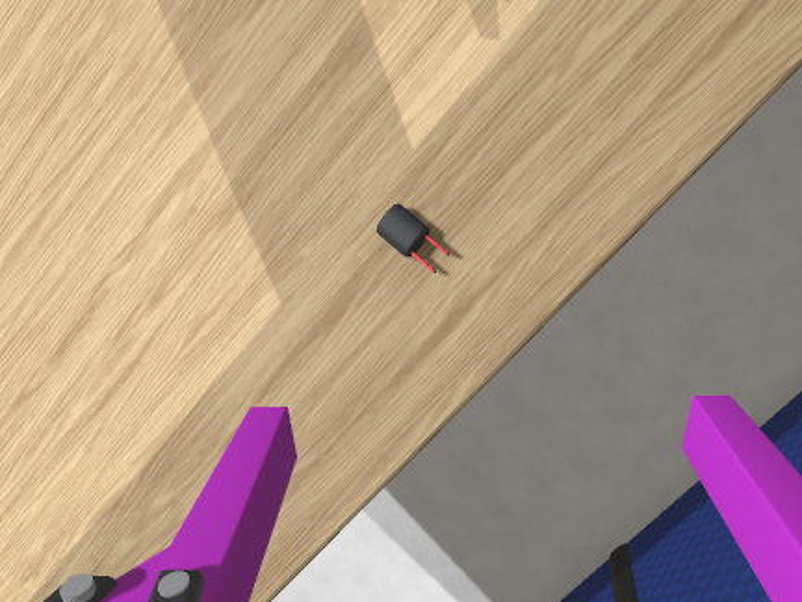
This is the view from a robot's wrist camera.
(1) Would the gripper still be short of the plug after advancing 7 inches in the direction it points?
Solution: Yes.
(2) Is the robot's tool lined up with the spot at x=652, y=17, allowing 2 inches of error?
Solution: No.
(3) In which lateral direction, left or right, does the plug sit relative to the gripper?
Solution: Left.
(4) How far forward until the jaws are level with the spot at x=652, y=17? Give it in inches.
Solution: Approx. 9.8 inches.
(5) How far is the spot at x=457, y=54 from the end effector fingertips? Give it in inches.
Solution: Approx. 10.9 inches.
